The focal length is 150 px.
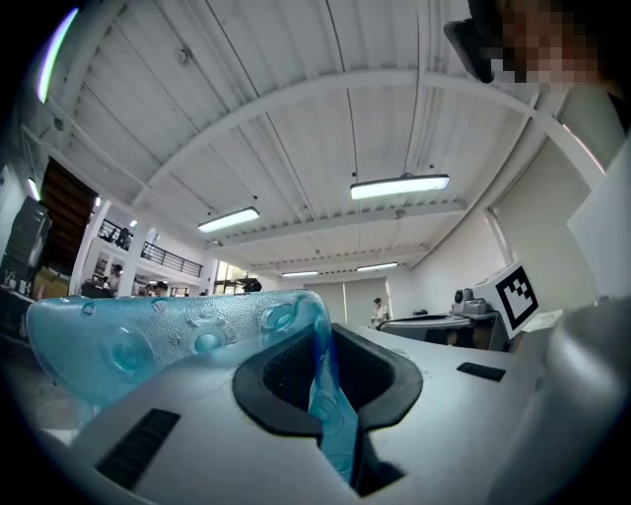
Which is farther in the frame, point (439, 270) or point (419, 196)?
point (439, 270)

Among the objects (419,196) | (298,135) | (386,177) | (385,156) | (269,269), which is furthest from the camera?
(269,269)

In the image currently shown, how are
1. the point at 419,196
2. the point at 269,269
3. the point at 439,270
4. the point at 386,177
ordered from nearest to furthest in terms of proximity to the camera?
the point at 386,177 < the point at 419,196 < the point at 439,270 < the point at 269,269

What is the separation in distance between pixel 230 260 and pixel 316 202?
3070 millimetres

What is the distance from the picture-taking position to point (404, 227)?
2891 millimetres

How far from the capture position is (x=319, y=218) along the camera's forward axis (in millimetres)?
2552

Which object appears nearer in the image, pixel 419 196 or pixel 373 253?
pixel 419 196

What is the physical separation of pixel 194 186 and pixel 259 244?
1.895 meters

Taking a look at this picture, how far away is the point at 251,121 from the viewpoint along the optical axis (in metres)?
1.051

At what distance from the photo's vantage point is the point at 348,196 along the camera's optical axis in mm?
2089

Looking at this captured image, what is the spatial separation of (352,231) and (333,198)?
1.049m

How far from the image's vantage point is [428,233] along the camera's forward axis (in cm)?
315.6

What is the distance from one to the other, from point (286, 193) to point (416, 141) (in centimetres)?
173.7

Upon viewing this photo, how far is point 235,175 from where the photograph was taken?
158.3 cm

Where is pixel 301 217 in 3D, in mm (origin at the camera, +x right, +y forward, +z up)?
(-330, 2500, 569)

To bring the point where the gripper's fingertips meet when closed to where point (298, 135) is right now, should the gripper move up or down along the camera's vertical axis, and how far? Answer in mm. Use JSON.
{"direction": "up", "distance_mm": 1188}

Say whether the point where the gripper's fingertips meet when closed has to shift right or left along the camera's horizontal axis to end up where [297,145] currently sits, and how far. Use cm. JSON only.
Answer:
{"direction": "left", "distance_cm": 24.8}

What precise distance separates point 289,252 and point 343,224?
6.230 feet

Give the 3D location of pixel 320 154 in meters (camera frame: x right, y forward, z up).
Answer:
(0.004, 1.455, 1.048)

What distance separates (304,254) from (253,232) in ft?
5.135

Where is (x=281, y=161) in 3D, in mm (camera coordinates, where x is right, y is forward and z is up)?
(-439, 1503, 1008)

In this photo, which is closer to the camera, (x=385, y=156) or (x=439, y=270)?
(x=385, y=156)

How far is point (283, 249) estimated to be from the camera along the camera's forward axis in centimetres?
362.6

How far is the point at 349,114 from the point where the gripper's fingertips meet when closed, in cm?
162.3

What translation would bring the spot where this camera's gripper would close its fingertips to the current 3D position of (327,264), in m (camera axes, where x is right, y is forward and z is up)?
(0.201, 4.103, -0.350)

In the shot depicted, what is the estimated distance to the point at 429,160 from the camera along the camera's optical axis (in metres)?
1.434

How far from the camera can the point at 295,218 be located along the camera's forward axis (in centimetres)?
251.0
